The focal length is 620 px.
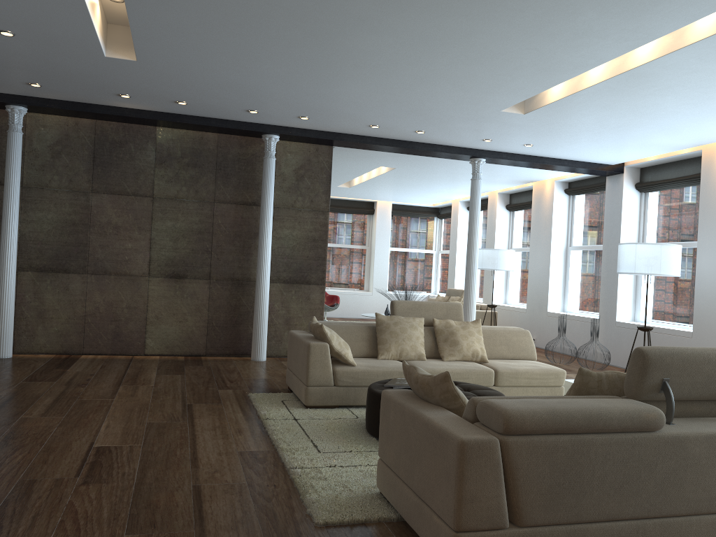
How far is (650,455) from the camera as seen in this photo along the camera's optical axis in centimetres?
270

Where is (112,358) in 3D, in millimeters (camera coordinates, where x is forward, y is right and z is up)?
(7517, -2971, -1089)

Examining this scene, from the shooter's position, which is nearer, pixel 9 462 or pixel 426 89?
pixel 9 462

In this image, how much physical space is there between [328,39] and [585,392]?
324cm

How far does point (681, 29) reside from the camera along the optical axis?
181 inches

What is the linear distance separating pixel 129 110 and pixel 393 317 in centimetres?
404

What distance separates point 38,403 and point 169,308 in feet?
9.49

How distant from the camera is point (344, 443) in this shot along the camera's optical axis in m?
4.30

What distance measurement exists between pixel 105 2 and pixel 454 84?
3066mm

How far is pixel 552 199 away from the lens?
11048 mm

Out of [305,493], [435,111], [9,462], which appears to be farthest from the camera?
[435,111]

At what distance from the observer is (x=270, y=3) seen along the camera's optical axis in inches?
165

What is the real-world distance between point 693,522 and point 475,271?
6085 millimetres

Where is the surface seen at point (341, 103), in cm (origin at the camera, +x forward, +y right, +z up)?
(663, -18, 176)

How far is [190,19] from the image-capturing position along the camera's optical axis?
455 centimetres

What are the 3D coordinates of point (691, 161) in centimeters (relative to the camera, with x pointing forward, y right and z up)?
(842, 453, 145)

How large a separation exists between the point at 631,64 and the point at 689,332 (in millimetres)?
4286

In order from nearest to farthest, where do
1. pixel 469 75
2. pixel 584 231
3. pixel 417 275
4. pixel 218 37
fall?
1. pixel 218 37
2. pixel 469 75
3. pixel 584 231
4. pixel 417 275

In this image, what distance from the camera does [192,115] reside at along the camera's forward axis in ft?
24.7

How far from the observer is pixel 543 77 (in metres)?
5.40

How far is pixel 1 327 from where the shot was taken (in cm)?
709

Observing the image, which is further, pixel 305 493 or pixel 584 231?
pixel 584 231

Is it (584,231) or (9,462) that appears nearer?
(9,462)
